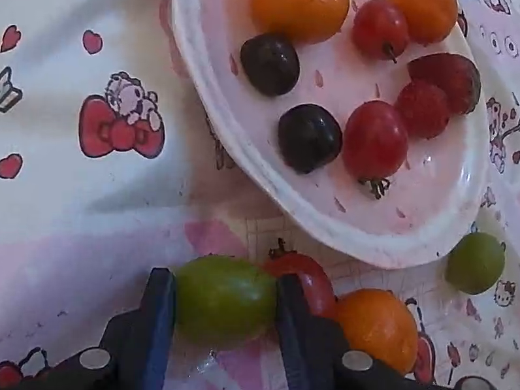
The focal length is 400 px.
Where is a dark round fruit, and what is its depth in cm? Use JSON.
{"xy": [268, 59], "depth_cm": 15.2}
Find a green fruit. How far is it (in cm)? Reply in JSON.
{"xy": [224, 298], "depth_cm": 10.9}
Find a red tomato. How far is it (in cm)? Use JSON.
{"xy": [380, 35], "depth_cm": 17.8}
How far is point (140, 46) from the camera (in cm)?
13.1
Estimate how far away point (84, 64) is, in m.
0.121
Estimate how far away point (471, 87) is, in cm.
18.4
